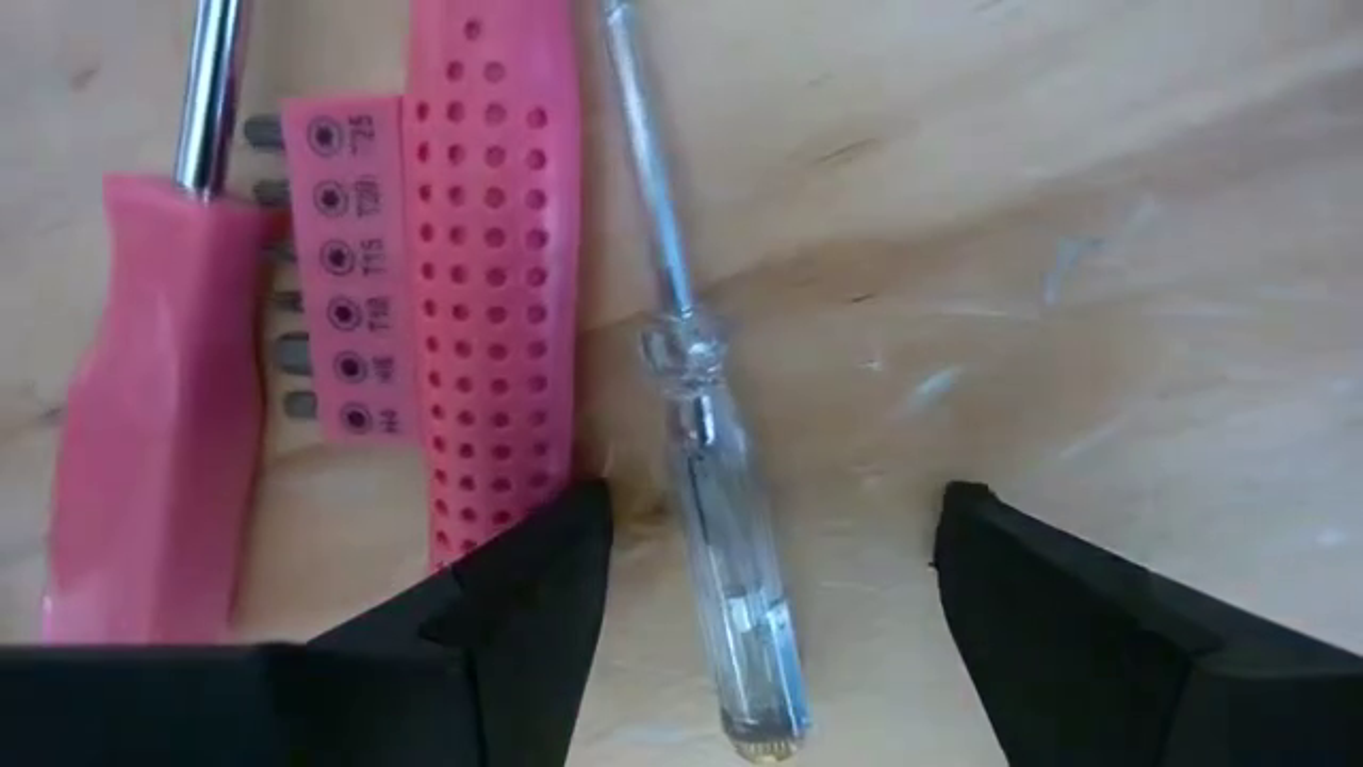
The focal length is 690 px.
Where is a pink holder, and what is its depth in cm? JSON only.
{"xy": [433, 171], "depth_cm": 8.8}
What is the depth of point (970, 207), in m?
0.093
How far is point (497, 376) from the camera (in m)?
0.092
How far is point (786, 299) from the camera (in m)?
0.098
